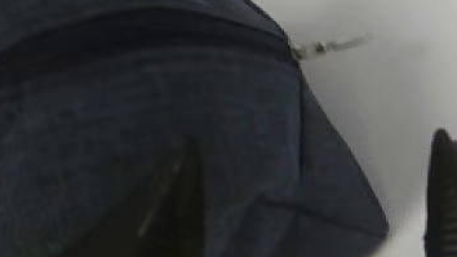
The distance from the fingertips to the zipper slider near (314, 49) is 20.3 cm.
The distance from the fingertips to the bag near (137, 195) is 3.7 cm.
